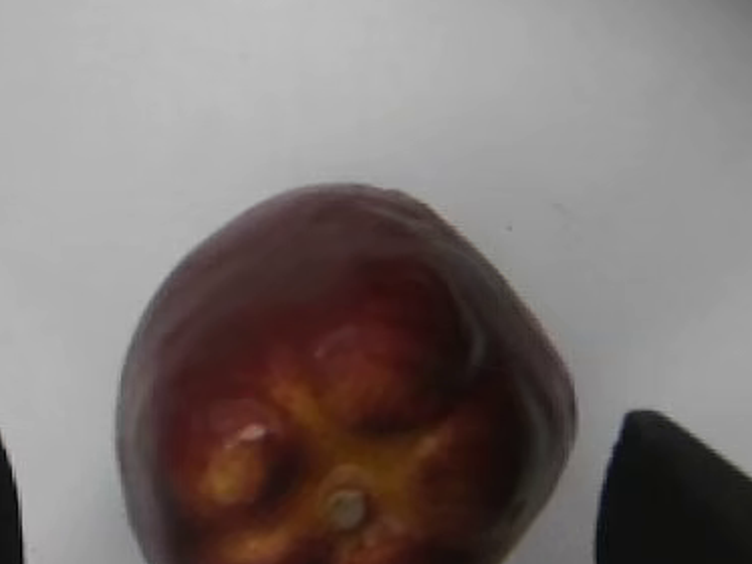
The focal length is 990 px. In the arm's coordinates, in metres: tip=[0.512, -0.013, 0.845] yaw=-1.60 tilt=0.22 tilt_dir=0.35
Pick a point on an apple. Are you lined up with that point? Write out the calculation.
Apple: pixel (343, 415)
Going straight down, the gripper lands at: (313, 503)
Error right in the image ≈ 0.005 m
Error up in the image ≈ 0.013 m
Image right, in the arm's axes = (cos(yaw), sin(yaw)) = (cos(-1.60), sin(-1.60)) = (-0.029, -1.000)
Image up, in the arm's axes = (-sin(yaw), cos(yaw)) = (1.000, -0.029)
Move = error right × image right + error up × image up = 0.005 × (-0.029, -1.000) + 0.013 × (1.000, -0.029) = (0.013, -0.005) m
Target = tip + move = (0.512, -0.013) + (0.013, -0.005) = (0.525, -0.018) m
Distance to move = √(0.013² + (-0.005)²) = 0.014 m
Lined up (within 0.02 m)? 0.014 < 0.02, so yes
